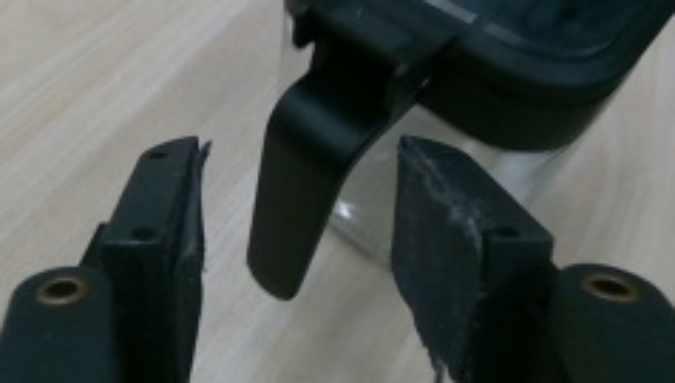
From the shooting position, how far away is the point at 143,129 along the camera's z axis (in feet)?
0.648

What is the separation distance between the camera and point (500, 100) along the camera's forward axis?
12.1 centimetres

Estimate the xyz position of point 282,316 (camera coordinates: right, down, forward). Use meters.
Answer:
(-0.016, 0.034, 0.170)

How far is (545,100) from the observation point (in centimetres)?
11.8

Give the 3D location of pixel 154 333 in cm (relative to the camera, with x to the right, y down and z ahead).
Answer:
(-2.2, 1.7, 7.2)

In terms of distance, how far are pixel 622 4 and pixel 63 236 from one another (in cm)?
15.2

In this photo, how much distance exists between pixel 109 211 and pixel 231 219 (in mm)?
37

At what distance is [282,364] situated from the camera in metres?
0.163

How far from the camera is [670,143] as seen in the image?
22.4cm

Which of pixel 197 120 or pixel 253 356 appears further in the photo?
pixel 197 120

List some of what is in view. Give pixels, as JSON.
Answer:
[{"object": "curved black handle", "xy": [304, 174]}]

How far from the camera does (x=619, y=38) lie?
124mm

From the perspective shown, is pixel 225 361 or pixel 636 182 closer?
pixel 225 361

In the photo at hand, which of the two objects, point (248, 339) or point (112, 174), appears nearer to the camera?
point (248, 339)

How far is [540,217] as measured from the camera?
20.0 centimetres

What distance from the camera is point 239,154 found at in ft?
0.647

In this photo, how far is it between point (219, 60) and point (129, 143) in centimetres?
4.8

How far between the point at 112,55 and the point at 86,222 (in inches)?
2.78
